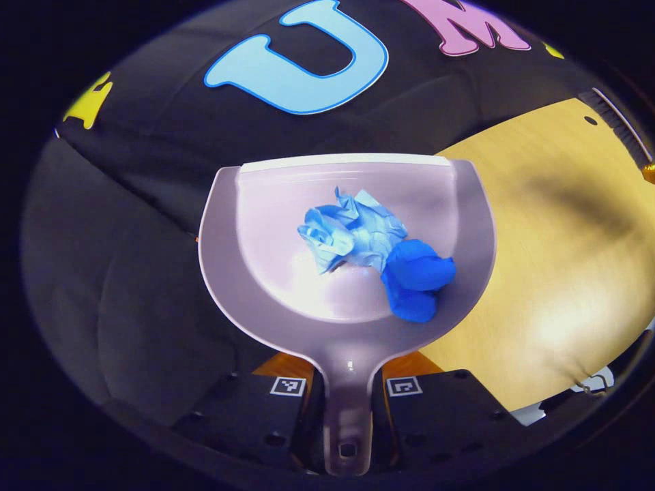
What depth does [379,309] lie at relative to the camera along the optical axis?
0.454 ft

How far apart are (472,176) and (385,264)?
0.320ft

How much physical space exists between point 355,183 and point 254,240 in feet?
0.28

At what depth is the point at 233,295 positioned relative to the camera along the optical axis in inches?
4.98

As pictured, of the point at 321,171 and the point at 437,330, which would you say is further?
the point at 321,171

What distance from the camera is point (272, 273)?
15.0 centimetres

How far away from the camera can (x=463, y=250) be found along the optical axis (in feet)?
0.42

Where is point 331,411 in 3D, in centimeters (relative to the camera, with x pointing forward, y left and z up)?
(7.7, 0.1, -9.2)

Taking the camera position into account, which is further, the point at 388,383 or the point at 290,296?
the point at 290,296

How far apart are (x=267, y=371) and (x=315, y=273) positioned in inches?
3.14

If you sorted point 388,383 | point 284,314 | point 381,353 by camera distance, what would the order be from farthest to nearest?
point 284,314 → point 381,353 → point 388,383

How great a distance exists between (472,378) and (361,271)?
4.05 inches

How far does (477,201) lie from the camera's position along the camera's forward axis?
0.12 metres

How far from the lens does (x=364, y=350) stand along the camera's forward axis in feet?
0.34

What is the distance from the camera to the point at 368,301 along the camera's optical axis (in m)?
0.14

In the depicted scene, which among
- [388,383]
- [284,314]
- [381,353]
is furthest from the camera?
[284,314]

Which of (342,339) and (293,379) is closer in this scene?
(293,379)

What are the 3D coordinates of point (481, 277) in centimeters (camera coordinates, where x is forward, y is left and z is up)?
(10.6, -9.2, -2.2)

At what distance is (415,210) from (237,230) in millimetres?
131

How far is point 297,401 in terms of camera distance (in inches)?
2.34

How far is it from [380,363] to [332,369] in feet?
0.08

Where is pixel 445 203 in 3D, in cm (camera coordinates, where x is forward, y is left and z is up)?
(14.1, -8.6, 3.6)

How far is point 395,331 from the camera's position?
0.387 ft
